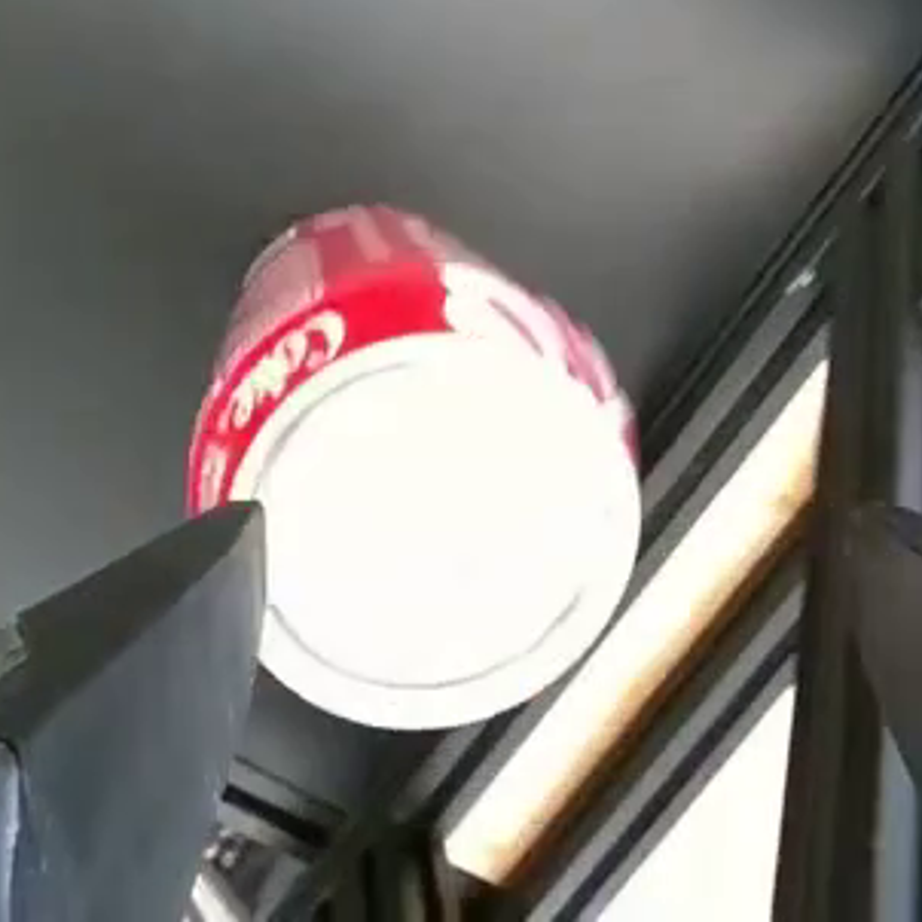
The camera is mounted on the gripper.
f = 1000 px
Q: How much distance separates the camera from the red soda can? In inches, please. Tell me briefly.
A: 5 inches, roughly.
